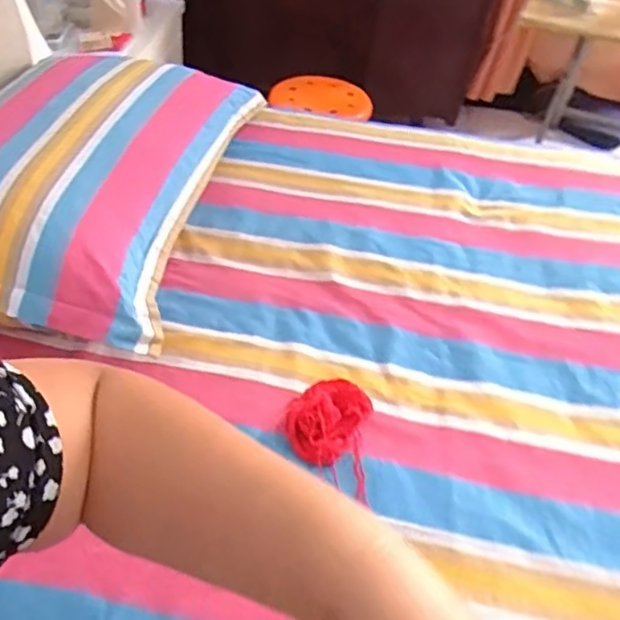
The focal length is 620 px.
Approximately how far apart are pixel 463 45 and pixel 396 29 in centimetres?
20.5

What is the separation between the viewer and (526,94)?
2.322m

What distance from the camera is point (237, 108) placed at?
3.559ft

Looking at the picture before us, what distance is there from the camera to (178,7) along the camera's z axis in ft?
5.090

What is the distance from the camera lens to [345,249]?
94.1 centimetres

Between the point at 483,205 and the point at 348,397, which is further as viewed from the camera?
the point at 483,205

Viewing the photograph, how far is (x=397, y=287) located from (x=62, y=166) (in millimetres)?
484

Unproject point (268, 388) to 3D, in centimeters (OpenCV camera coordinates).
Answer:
(-5.1, 9.1, 74.2)

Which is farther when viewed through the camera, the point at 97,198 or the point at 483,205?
the point at 483,205

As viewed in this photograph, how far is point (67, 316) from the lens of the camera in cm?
68.4

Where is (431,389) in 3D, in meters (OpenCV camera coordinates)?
(0.144, 0.094, 0.783)

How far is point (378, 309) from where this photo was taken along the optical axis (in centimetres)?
85.9

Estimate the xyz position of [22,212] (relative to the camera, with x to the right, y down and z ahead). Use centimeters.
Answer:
(-34.0, -11.6, 69.7)

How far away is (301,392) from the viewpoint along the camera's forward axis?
2.452ft

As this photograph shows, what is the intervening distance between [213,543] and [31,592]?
0.367m

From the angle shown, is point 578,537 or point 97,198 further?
point 97,198

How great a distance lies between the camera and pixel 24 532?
0.281 m

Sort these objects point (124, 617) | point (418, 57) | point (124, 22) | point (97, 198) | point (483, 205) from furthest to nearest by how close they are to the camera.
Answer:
point (418, 57) → point (124, 22) → point (483, 205) → point (97, 198) → point (124, 617)

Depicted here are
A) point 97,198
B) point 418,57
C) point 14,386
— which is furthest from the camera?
point 418,57

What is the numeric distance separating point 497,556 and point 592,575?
0.088 m

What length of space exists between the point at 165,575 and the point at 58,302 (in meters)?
0.310

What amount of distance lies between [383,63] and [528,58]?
0.584m

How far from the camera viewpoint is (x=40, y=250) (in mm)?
697
